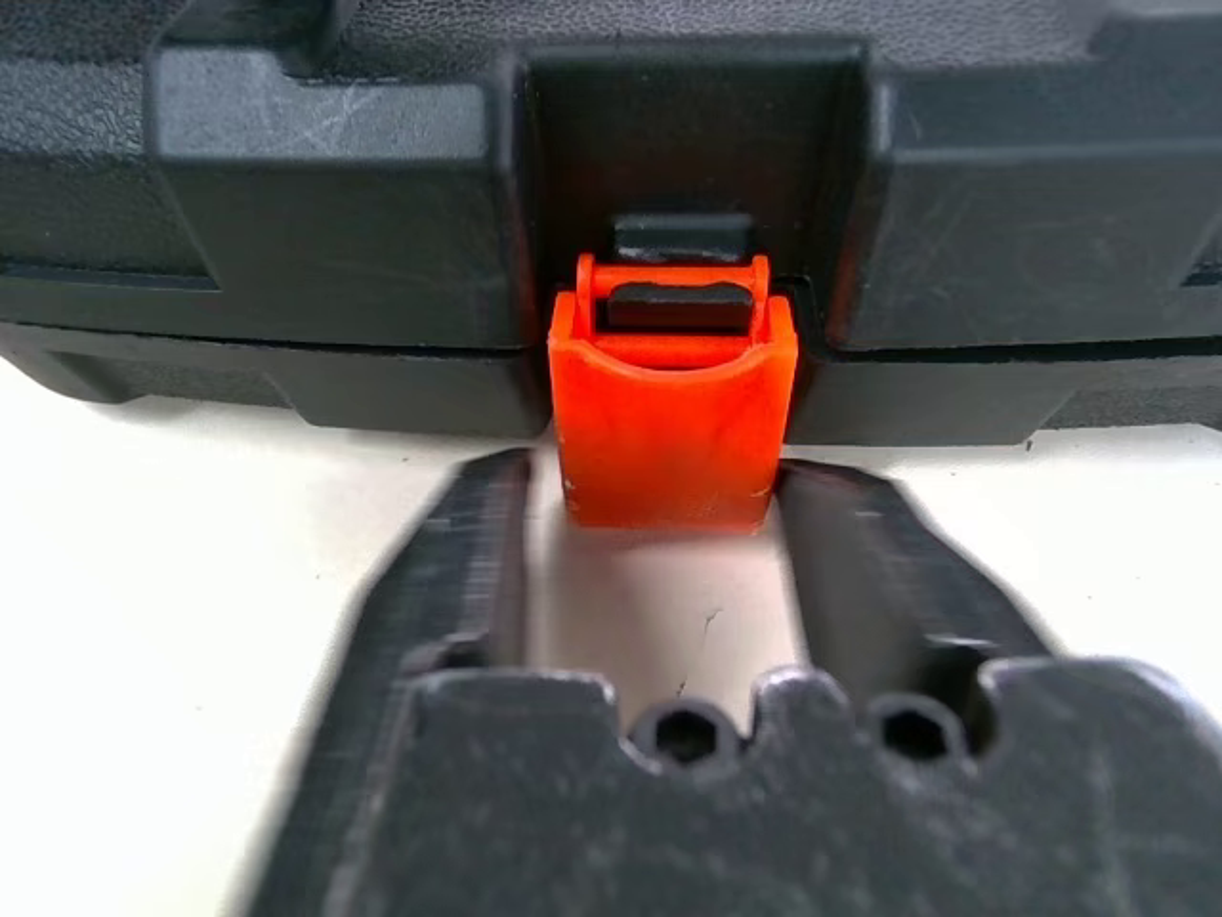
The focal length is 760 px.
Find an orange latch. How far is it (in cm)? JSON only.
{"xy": [673, 409], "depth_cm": 8.5}
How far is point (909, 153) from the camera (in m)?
0.065
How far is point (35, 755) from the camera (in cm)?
9.9
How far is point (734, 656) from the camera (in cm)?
10.3
